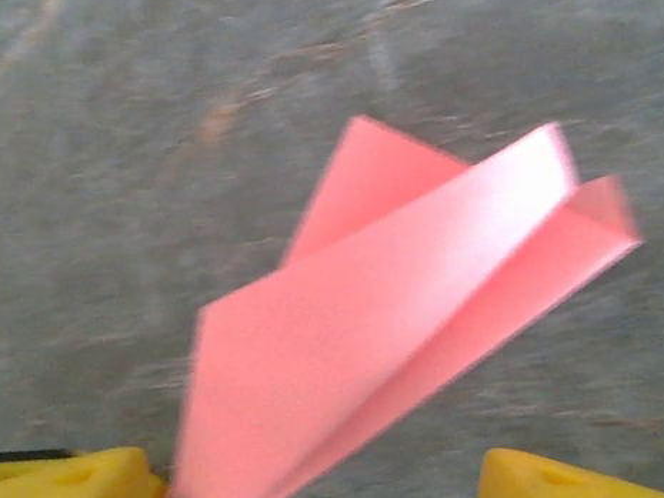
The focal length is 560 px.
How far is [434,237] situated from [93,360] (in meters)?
0.146

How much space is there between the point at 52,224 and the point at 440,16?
172mm

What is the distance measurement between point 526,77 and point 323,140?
0.194ft

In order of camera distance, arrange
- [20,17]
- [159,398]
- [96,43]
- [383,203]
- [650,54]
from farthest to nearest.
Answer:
[20,17], [96,43], [159,398], [383,203], [650,54]

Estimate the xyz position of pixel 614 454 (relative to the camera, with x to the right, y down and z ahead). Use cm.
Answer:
(6.6, 4.8, 13.0)

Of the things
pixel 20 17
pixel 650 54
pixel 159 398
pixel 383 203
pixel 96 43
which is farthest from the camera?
pixel 20 17

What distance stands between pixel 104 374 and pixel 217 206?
0.082 meters

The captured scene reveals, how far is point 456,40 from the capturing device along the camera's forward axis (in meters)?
0.153

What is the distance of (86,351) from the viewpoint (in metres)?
0.215

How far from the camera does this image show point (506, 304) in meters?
0.142

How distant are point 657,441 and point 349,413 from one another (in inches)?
2.94

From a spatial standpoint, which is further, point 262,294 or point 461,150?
point 262,294

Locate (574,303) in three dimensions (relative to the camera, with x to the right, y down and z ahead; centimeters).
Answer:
(5.8, 1.3, 13.6)

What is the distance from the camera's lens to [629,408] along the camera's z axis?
129 millimetres

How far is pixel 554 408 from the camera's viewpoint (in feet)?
0.447

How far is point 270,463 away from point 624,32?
0.487 ft

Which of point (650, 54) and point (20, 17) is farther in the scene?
point (20, 17)

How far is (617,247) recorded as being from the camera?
132 mm

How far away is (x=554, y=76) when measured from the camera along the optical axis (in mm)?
141

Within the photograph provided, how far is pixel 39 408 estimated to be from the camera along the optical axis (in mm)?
228

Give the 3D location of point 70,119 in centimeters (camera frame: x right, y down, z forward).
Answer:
(-10.7, -5.3, 22.6)

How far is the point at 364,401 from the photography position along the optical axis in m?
0.154
